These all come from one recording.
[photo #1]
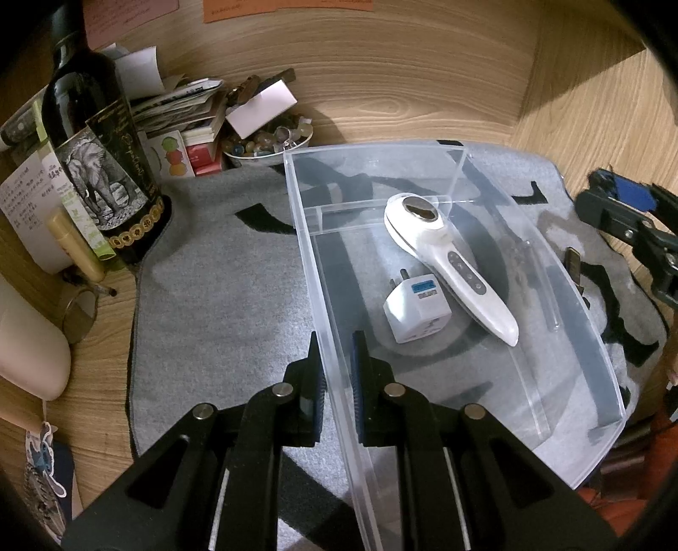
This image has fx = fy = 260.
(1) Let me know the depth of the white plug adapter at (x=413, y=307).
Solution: 145 millimeters.
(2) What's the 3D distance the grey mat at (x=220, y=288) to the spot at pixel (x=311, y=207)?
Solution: 100 millimeters.
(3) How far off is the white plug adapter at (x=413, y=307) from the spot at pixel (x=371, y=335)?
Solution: 43 millimeters.
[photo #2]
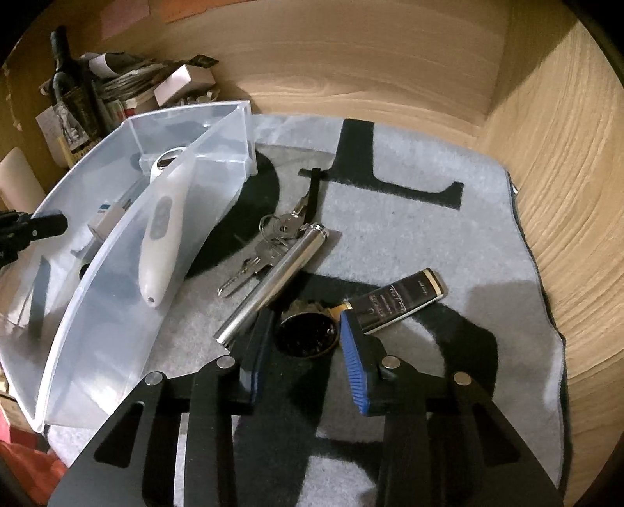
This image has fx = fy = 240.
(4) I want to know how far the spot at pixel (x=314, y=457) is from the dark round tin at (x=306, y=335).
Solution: 69 millimeters.
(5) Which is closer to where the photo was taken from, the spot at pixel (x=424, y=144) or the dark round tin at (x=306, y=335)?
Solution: The dark round tin at (x=306, y=335).
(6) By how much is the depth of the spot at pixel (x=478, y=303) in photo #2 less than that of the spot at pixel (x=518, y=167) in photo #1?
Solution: 181 millimeters.
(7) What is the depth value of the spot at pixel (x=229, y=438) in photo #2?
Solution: 48 millimeters.
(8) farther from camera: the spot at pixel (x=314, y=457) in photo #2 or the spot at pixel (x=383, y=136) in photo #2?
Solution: The spot at pixel (x=383, y=136) in photo #2.
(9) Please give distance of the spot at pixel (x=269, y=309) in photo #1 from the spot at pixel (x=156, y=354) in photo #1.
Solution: 99 millimeters.
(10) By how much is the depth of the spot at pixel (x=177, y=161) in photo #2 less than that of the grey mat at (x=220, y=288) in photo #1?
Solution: 73 millimeters.
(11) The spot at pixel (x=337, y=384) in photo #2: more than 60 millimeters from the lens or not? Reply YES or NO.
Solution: YES.
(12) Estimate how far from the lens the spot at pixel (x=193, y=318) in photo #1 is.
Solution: 174 millimeters.
